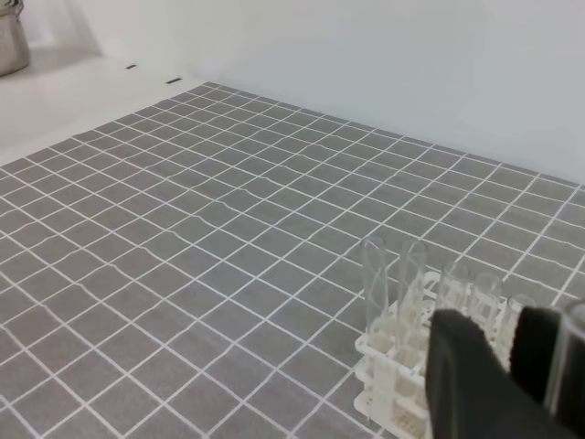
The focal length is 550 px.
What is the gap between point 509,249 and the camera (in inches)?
22.35

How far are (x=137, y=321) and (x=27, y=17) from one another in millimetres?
1127

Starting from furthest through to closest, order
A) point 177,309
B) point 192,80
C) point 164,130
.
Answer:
point 192,80 > point 164,130 > point 177,309

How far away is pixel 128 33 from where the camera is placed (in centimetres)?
110.9

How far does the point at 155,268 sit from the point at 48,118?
48.0 centimetres

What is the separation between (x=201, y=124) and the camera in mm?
861

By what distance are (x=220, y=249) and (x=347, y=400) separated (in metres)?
0.23

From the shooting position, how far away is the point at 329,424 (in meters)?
0.40

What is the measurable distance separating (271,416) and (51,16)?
46.33 inches

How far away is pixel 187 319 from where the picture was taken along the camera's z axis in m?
0.50

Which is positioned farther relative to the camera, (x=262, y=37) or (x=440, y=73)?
(x=262, y=37)

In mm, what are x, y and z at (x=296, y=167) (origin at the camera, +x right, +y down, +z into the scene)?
(18, -89, 730)

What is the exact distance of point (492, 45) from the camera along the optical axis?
661mm

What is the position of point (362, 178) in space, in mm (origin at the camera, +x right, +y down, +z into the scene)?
(100, -71, 699)

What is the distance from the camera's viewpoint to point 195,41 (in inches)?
39.10

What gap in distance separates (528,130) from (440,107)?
11.7 cm

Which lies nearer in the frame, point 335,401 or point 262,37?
point 335,401

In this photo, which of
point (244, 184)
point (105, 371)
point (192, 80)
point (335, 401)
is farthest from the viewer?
point (192, 80)

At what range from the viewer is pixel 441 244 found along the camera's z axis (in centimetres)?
57.8

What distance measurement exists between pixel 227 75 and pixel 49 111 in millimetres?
303

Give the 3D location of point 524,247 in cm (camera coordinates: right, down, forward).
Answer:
(24.5, 1.2, 56.8)

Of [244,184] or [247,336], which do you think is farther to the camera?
[244,184]

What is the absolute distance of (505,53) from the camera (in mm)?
657
